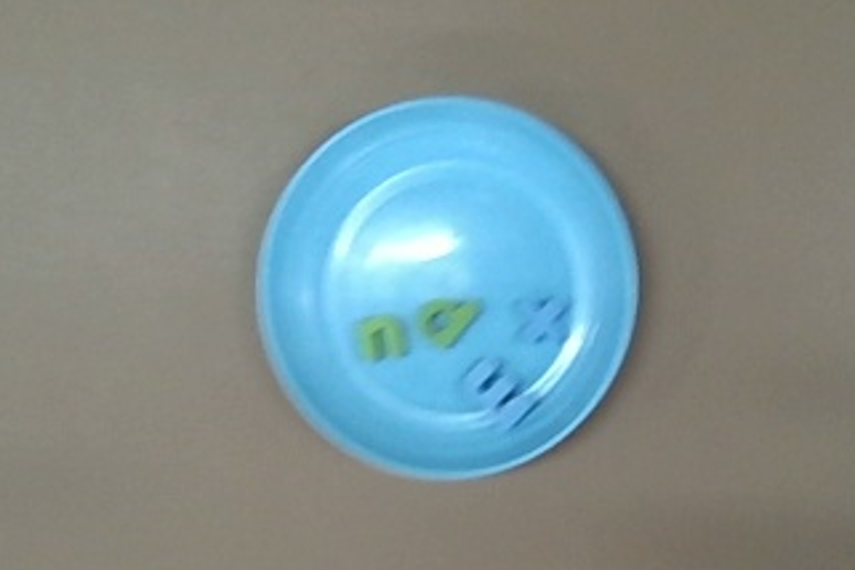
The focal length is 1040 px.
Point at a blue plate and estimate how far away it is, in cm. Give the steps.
Pixel: (448, 254)
Opposite edges: (363, 459), (533, 118)
Size in pixels = sqrt((533 - 363)**2 + (459 - 118)**2) = 381 px
Real size ~ 20.0 cm
Depth = focal length * real size / size in pixels = 1040 * 20.0 / 381 = 54.6 cm
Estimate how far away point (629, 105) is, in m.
0.547
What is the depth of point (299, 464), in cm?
58.7
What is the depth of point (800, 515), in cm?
56.3
